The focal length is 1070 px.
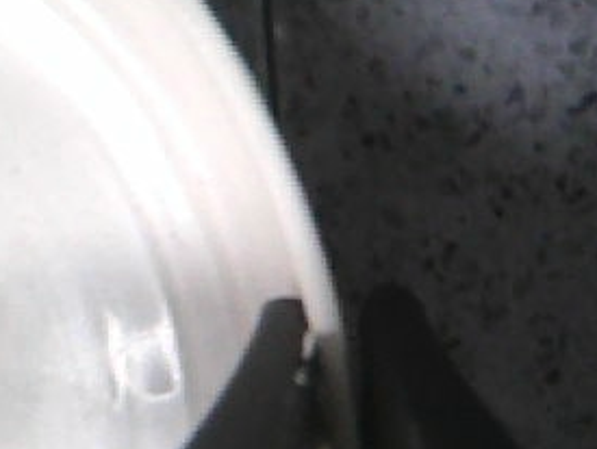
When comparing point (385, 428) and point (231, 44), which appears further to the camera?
point (231, 44)

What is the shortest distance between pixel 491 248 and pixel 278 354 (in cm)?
5.5

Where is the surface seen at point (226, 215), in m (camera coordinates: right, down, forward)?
(-0.010, -0.001, 0.144)

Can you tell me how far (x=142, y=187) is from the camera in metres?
0.150

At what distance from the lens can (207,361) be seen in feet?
0.491

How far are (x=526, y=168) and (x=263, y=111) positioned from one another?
3.7 centimetres

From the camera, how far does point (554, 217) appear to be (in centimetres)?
14.5

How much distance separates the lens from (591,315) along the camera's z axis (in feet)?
0.479

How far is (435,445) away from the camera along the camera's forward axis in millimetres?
85

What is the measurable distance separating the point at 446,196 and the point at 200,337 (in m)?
0.039

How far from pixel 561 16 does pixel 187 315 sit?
0.065 metres

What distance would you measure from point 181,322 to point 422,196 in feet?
0.123

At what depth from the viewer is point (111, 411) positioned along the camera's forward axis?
156 millimetres

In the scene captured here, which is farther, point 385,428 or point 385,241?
point 385,241

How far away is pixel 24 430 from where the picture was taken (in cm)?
16.0

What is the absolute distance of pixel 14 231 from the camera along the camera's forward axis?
0.512 feet

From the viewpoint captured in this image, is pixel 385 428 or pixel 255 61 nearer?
pixel 385 428

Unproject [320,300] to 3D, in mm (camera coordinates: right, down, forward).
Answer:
(2, 8, 114)

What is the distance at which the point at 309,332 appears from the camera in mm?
106

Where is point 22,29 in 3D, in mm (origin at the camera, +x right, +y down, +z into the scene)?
(-39, -28, 151)

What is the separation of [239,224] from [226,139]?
11 millimetres
